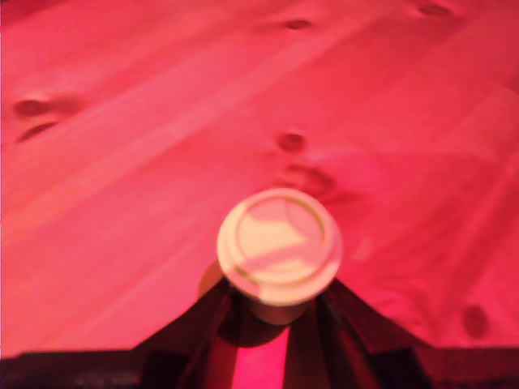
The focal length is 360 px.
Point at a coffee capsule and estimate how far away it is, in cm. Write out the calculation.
Pixel: (280, 247)
Opposite edges: (242, 200), (317, 294)
Apparent size = sqrt((317 - 242)**2 + (294 - 200)**2) = 120 px
Physical size ~ 3.5 cm
Distance = focal length * physical size / apparent size = 360 * 3.5 / 120 = 10.5 cm
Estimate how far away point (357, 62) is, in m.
0.228
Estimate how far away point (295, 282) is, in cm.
9.7
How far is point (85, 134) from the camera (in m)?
0.176
